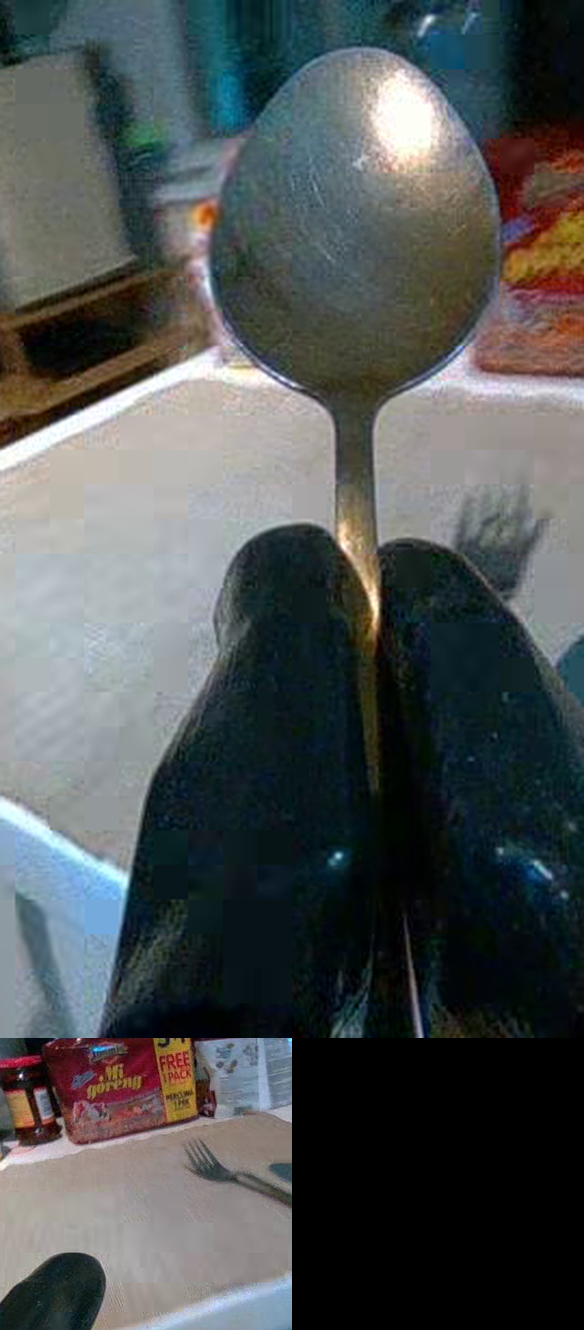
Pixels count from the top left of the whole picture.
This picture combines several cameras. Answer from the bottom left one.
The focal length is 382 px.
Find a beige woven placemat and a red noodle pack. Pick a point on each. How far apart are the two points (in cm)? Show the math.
Beige woven placemat: at (73, 1220), depth: about 29.6 cm
Red noodle pack: at (129, 1074), depth: about 46.5 cm
Difference across the image: about 18.7 cm
Depth difference = 46.5 - 29.6 = 16.9 cm
Total distance = sqrt(difference across the image^2 + depth difference^2) = sqrt(18.7^2 + 16.9^2) = 25.2 cm
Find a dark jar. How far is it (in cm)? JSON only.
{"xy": [28, 1098], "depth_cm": 48.6}
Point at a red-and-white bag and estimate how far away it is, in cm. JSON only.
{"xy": [254, 1056], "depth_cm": 48.7}
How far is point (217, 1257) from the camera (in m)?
0.225
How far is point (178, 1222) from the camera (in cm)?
27.0
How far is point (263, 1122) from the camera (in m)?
0.460
